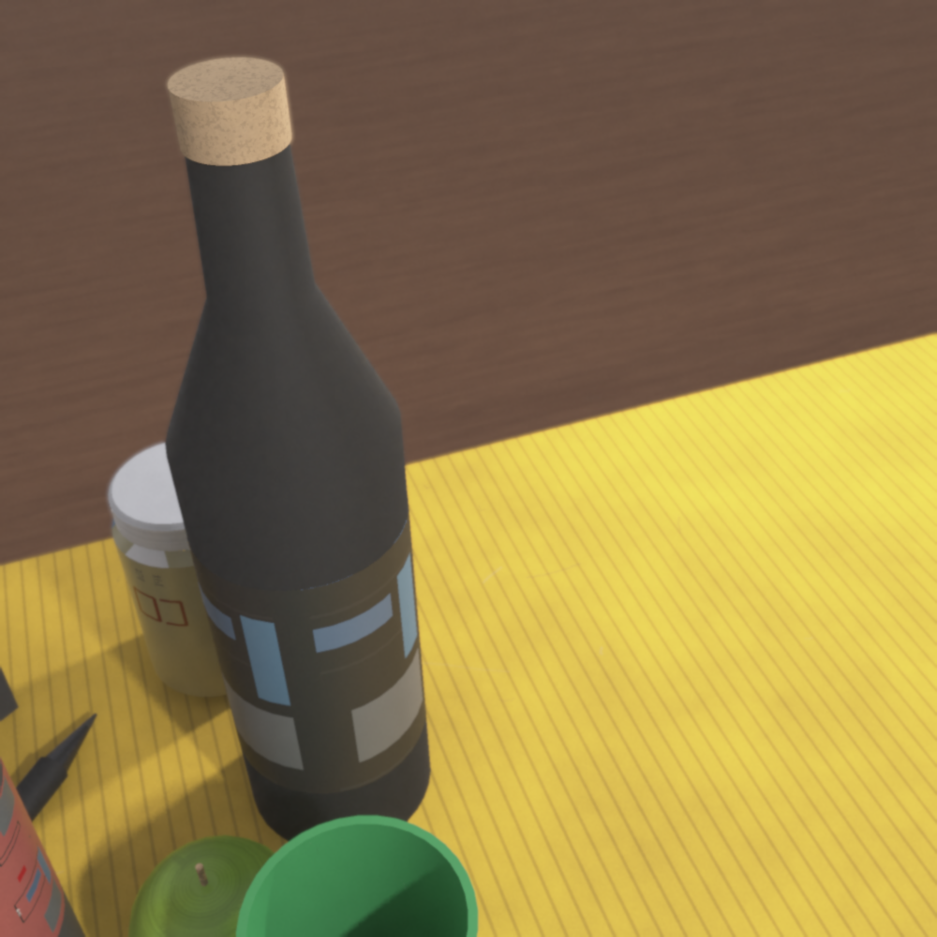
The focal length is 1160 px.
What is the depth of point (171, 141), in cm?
253.5
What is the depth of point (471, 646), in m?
0.546
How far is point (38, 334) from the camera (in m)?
1.956
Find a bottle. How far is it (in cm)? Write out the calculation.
Position in the image: (291, 483)
Endpoints: (167, 458), (402, 434)
Span in the image = sqrt((402 - 167)^2 + (458 - 434)^2) = 236 px
Actual span: about 7.3 cm
Distance = focal length * actual span / span in the image = 1160 * 7.3 / 236 = 35.9 cm
